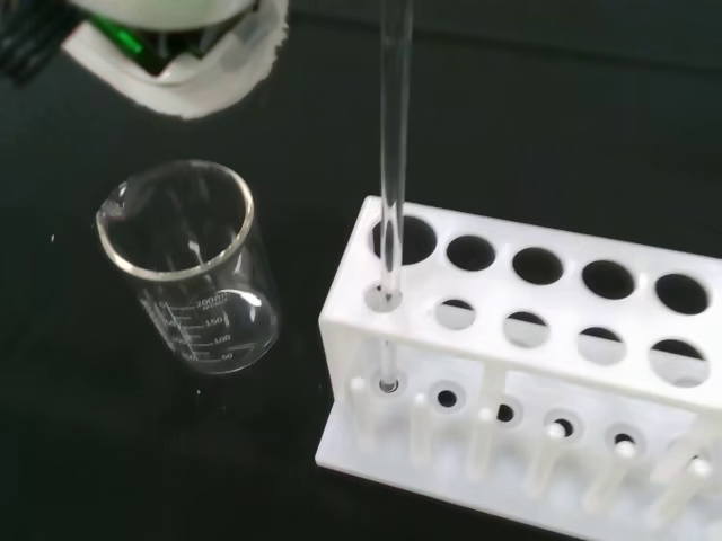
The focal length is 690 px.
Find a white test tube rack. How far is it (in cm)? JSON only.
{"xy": [531, 372], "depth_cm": 26.8}
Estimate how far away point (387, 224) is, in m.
0.249
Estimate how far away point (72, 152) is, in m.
0.469
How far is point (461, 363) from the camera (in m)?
0.357
